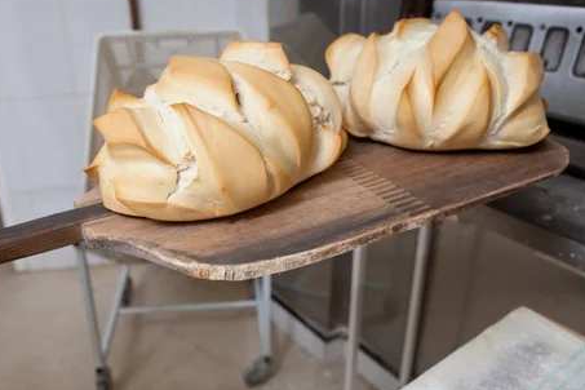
**Estimate the distance between the camera and the wooden peel handle.
A. 17.7 in B. 27.0 in C. 63.2 in D. 41.3 in**
B

**Between the golden brown bread crust located at [217, 134] and point [416, 143], which is nearer the lens?
A. the golden brown bread crust located at [217, 134] B. point [416, 143]**
A

**How much distance separates the camera from the wooden bread peel?
A. 29.0 in B. 62.5 in C. 13.4 in D. 6.2 in**
A

**How far back from the lens is point [568, 9]?
A. 24.8 in B. 15.6 in C. 39.4 in D. 9.8 in**
C

**Can you see whether point [544, 17] or point [500, 140] is farther from the camera?
A. point [544, 17] B. point [500, 140]**
A

